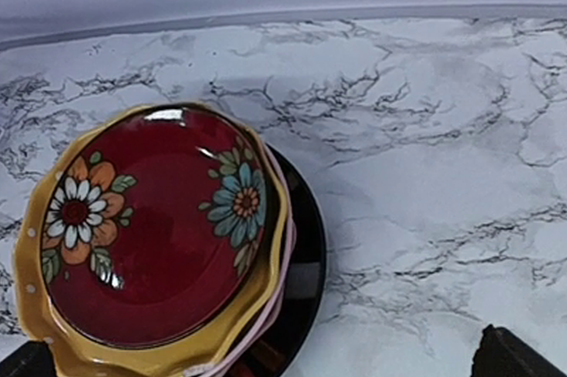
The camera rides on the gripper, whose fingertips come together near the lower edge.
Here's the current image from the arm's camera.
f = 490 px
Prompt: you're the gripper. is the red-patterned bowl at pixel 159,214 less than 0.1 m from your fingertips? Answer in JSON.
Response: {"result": false}

